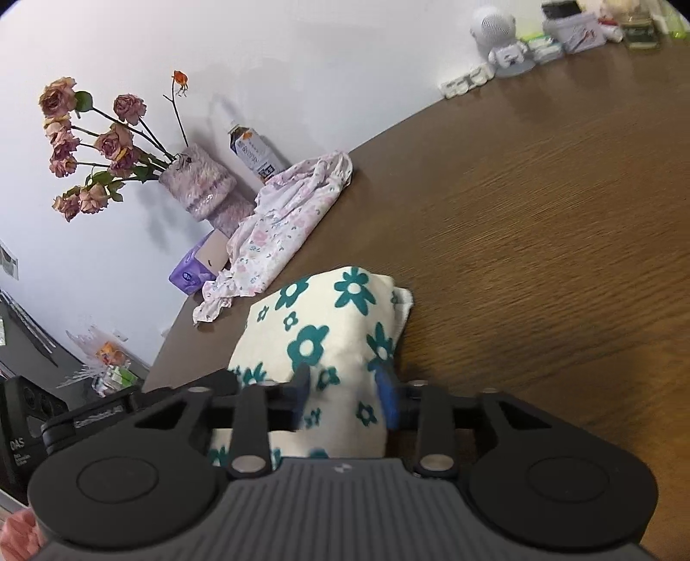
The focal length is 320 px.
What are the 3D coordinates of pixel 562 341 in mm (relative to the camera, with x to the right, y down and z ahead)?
(114, 26, 140)

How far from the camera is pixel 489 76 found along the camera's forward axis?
437mm

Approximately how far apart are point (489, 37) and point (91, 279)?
1.63 m

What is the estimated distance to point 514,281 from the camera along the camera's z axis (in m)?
0.18

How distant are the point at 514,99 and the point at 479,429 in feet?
1.47

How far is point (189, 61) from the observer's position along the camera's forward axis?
0.50m

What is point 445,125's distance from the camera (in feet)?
1.37

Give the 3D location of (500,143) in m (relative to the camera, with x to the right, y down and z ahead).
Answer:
(0.169, -0.160, 0.294)

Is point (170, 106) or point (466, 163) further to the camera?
point (170, 106)

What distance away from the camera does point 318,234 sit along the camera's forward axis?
431 millimetres

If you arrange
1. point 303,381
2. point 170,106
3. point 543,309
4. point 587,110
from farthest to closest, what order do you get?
point 170,106 → point 587,110 → point 543,309 → point 303,381

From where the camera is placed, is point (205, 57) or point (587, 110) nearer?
point (587, 110)

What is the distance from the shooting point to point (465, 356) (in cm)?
17.7

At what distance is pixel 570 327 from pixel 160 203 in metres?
0.98

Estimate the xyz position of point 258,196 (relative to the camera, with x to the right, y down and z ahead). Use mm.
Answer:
(-171, -192, 612)

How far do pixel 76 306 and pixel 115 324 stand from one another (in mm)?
312

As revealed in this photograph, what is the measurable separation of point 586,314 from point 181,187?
0.71 m

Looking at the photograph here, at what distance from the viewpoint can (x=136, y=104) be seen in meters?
0.44

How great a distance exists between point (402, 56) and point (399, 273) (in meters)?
0.47

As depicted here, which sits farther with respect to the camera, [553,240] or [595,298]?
[553,240]

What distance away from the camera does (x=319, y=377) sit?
0.15 metres

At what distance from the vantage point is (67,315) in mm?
1470

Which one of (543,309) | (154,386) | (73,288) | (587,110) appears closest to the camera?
(543,309)
